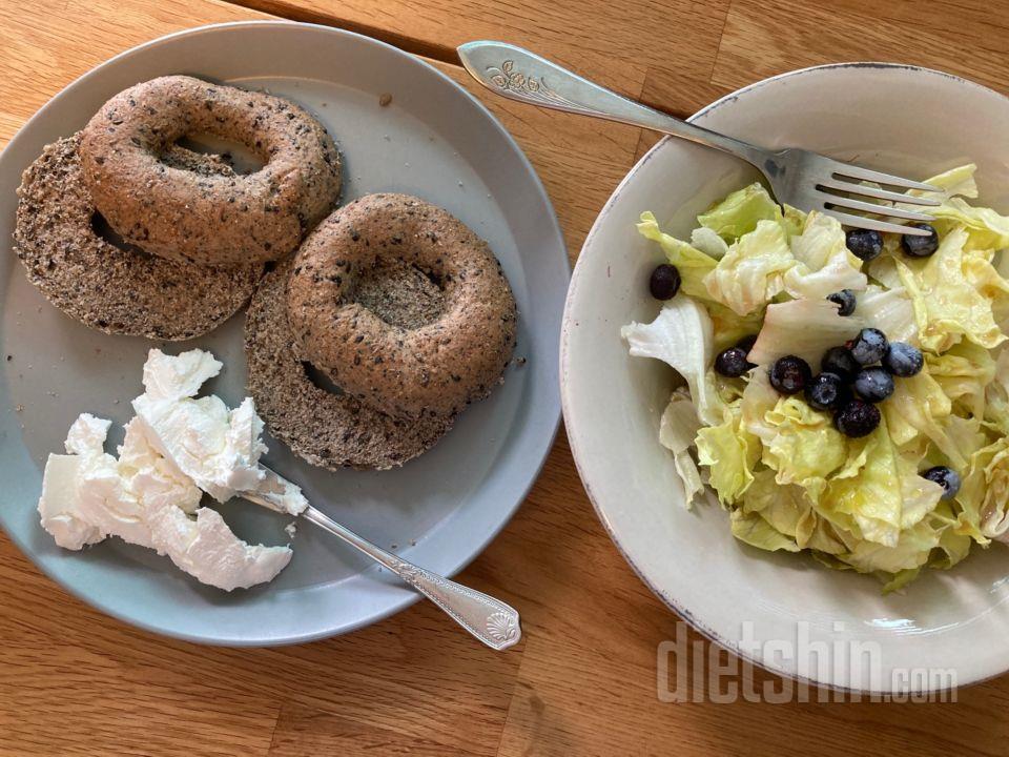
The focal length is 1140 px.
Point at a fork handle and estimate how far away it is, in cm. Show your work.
Position in the image: (580, 95)
Endpoints: (458, 50), (763, 158)
Size in pixels = √((763 - 458)² + (158 - 50)²) = 324 px
Real size ≈ 11.8 cm
Depth = focal length × real size / size in pixels = 1140 × 11.8 / 324 = 41.5 cm
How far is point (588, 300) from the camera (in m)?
0.388
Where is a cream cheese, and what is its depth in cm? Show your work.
Position in the image: (167, 476)
Endpoints: (49, 455), (304, 508)
Size in pixels = √((304 - 49)² + (508 - 455)²) = 260 px
Real size ≈ 10.2 cm
Depth = focal length × real size / size in pixels = 1140 × 10.2 / 260 = 44.7 cm
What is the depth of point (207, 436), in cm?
44.8
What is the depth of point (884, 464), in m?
0.392
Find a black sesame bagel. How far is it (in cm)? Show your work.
Position in the image: (200, 198)
Endpoints: (82, 154), (338, 191)
Size in pixels = √((338 - 82)² + (191 - 154)²) = 259 px
Real size ≈ 10.2 cm
Depth = focal length × real size / size in pixels = 1140 × 10.2 / 259 = 44.9 cm
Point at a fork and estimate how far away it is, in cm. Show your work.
Position in the image: (778, 166)
Endpoints: (458, 53), (929, 221)
Size in pixels = √((929 - 458)² + (221 - 53)²) = 500 px
Real size ≈ 17.9 cm
Depth = focal length × real size / size in pixels = 1140 × 17.9 / 500 = 40.8 cm
